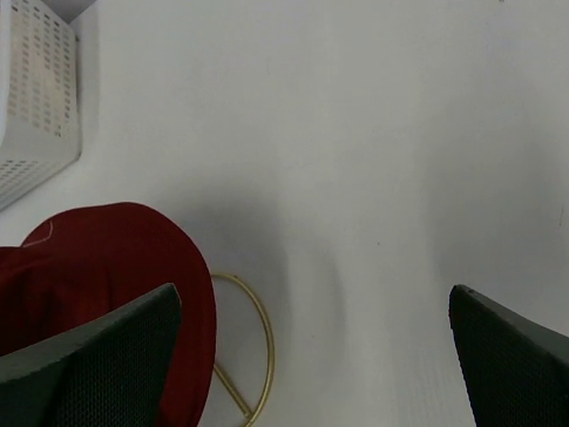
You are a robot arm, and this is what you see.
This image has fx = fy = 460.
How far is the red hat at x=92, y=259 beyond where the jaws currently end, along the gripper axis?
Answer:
0.055 meters.
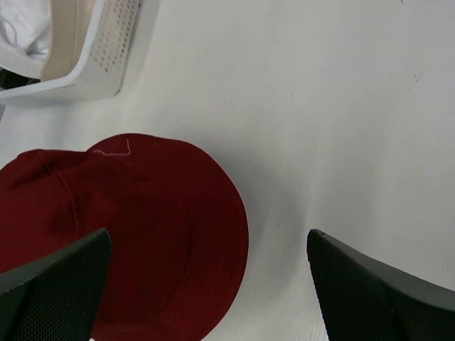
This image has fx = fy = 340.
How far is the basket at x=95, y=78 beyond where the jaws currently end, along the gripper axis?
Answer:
0.359 meters.
